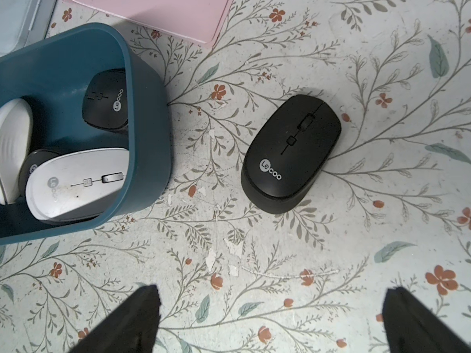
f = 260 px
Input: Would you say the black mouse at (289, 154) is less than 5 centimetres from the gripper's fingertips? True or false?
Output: false
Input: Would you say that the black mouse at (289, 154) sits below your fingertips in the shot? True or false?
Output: false
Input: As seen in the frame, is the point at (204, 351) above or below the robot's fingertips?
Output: below
